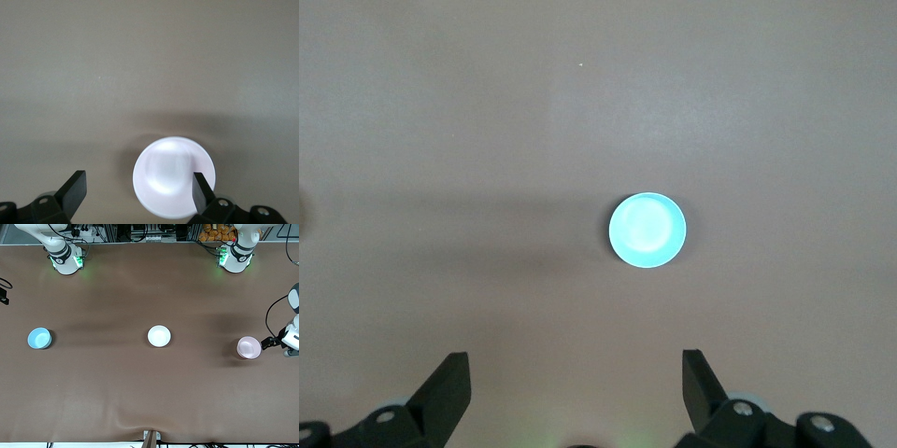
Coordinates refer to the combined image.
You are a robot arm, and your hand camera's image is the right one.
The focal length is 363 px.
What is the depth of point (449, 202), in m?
0.594
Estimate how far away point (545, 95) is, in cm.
55.9
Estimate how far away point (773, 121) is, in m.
0.562
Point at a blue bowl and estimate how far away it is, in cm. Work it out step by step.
Position in the image: (647, 230)
Opposite edges: (608, 230), (686, 230)
Size in pixels = 686 - 608 = 78 px
Actual size ≈ 12.3 cm
Depth = focal length × actual size / size in pixels = 363 × 12.3 / 78 = 57.2 cm
